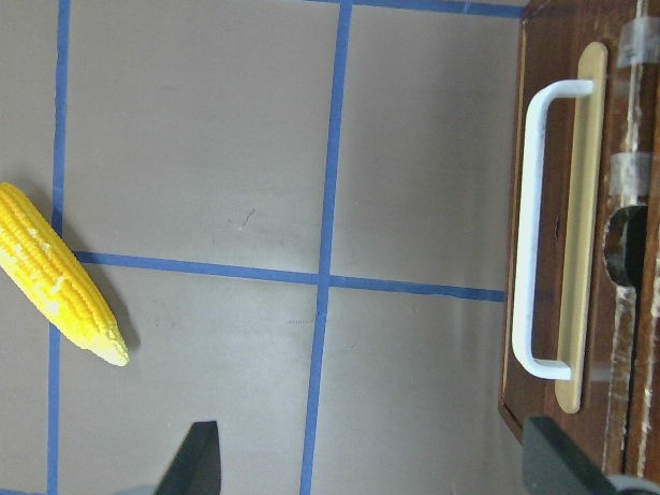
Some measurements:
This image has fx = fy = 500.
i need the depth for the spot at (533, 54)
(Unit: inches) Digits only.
15.1

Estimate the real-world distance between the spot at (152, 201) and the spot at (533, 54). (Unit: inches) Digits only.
13.3

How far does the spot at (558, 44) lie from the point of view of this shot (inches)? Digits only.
13.1

